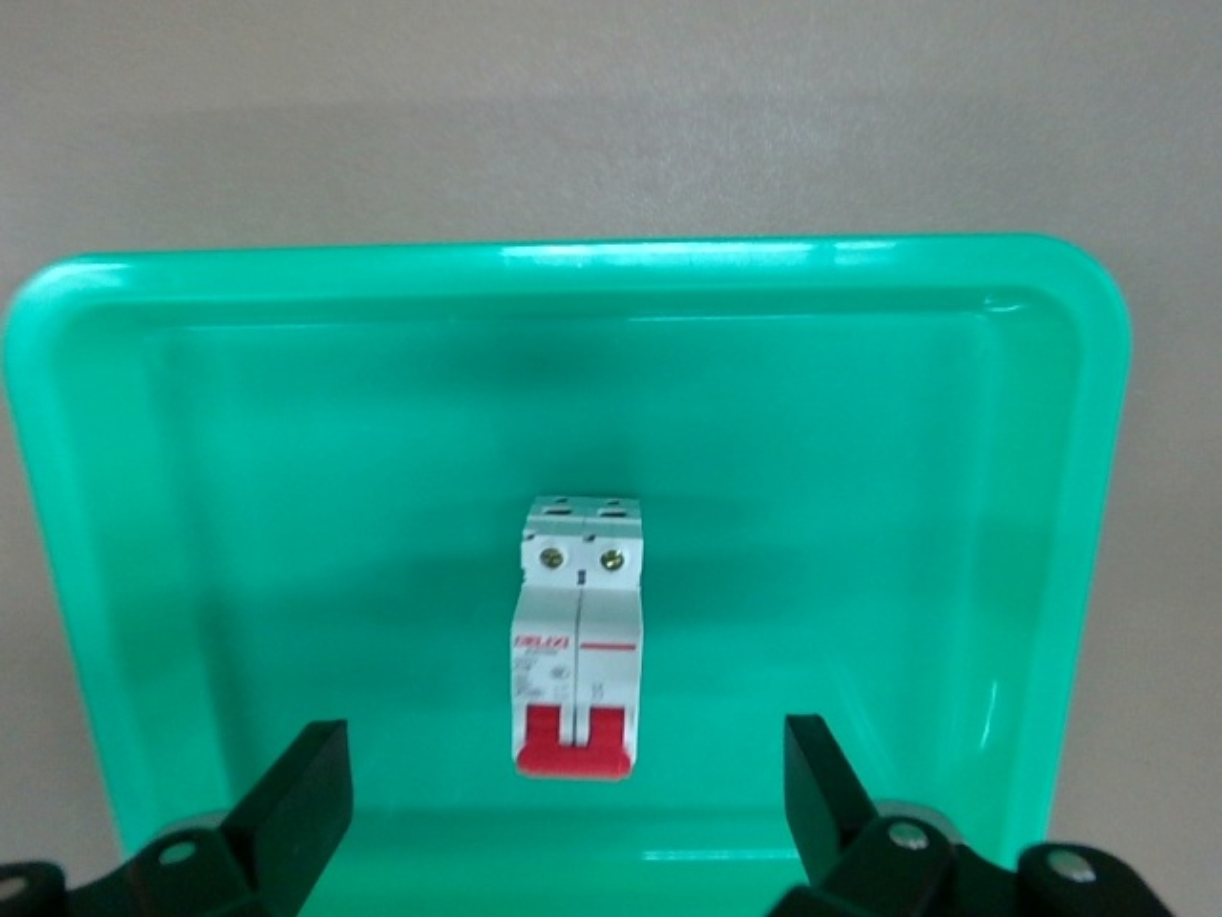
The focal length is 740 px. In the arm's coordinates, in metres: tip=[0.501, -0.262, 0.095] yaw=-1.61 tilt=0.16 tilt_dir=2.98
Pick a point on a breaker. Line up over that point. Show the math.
Breaker: pixel (575, 639)
Where the gripper would land: (576, 648)
Error right in the picture ≈ 0.000 m
Error up in the picture ≈ 0.003 m
Picture right, in the arm's axes = (cos(yaw), sin(yaw)) = (cos(-1.61), sin(-1.61)) = (-0.039, -0.999)
Picture up, in the arm's axes = (-sin(yaw), cos(yaw)) = (0.999, -0.039)
Move = error right × picture right + error up × picture up = 0.000 × (-0.039, -0.999) + 0.003 × (0.999, -0.039) = (0.003, 0.000) m
New position = tip + move = (0.501, -0.262) + (0.003, 0.000) = (0.504, -0.262) m
Length of the move = √(0.003² + 0.000²) = 0.003 m
Lined up before moving (within 0.02 m)? 0.003 < 0.02, so yes
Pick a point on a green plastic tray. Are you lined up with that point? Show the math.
Green plastic tray: pixel (291, 449)
Where the gripper would land: (576, 648)
Error right in the picture ≈ -0.100 m
Error up in the picture ≈ 0.039 m
Picture right, in the arm's axes = (cos(yaw), sin(yaw)) = (cos(-1.61), sin(-1.61)) = (-0.039, -0.999)
Picture up, in the arm's axes = (-sin(yaw), cos(yaw)) = (0.999, -0.039)
Move = error right × picture right + error up × picture up = -0.100 × (-0.039, -0.999) + 0.039 × (0.999, -0.039) = (0.043, 0.098) m
New position = tip + move = (0.501, -0.262) + (0.043, 0.098) = (0.544, -0.164) m
Length of the move = √(0.043² + 0.098²) = 0.107 m
Lined up (within 0.02 m)? 0.107 ≥ 0.02, so no
